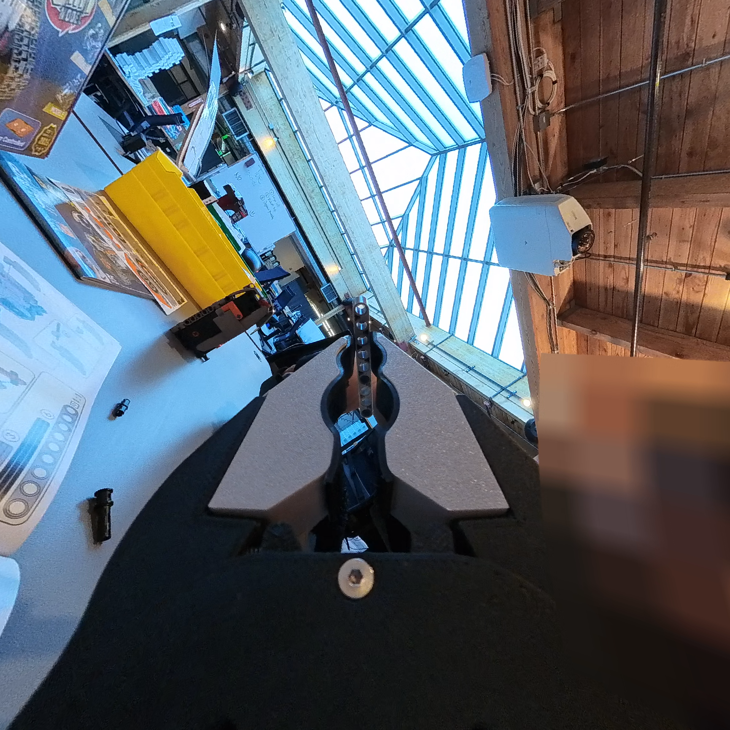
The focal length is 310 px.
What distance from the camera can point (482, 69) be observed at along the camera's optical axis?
2.090m

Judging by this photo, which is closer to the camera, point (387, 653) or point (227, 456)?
point (387, 653)

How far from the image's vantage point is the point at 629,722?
0.122 ft

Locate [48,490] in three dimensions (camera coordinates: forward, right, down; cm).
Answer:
(12.5, -12.9, 5.1)

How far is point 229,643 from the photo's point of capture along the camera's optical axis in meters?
0.043

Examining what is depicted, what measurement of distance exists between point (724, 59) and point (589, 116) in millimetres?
735

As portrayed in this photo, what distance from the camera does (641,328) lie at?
9.010ft

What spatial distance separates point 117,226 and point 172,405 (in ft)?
1.005

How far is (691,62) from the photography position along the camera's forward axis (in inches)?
67.15

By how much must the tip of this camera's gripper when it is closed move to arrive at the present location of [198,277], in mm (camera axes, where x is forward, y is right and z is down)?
(380, -289, -137)

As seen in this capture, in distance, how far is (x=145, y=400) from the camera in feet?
0.783

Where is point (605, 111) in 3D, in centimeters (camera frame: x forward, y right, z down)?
(216.5, 170.0, -179.1)

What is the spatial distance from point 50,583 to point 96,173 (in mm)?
595

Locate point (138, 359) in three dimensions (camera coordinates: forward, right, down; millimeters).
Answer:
(266, -197, -5)

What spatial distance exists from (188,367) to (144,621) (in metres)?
0.349

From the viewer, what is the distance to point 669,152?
2000 millimetres

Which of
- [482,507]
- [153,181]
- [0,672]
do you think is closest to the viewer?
[482,507]

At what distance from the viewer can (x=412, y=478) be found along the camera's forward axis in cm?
7.0

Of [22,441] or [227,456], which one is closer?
[227,456]

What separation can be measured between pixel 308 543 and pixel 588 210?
11.198 ft

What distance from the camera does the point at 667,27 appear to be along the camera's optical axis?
5.600 feet

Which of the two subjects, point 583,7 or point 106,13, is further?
point 583,7

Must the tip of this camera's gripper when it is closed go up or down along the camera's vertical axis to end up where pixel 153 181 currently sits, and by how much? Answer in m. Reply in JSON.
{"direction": "up", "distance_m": 0.262}

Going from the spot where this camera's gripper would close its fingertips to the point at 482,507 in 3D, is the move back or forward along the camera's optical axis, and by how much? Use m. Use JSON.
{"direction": "back", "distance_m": 0.088}

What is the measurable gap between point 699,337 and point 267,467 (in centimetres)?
357.8

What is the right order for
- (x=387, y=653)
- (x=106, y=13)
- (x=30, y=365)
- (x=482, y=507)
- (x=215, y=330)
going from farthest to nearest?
(x=215, y=330)
(x=106, y=13)
(x=30, y=365)
(x=482, y=507)
(x=387, y=653)

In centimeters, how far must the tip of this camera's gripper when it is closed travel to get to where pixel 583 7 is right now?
322.4
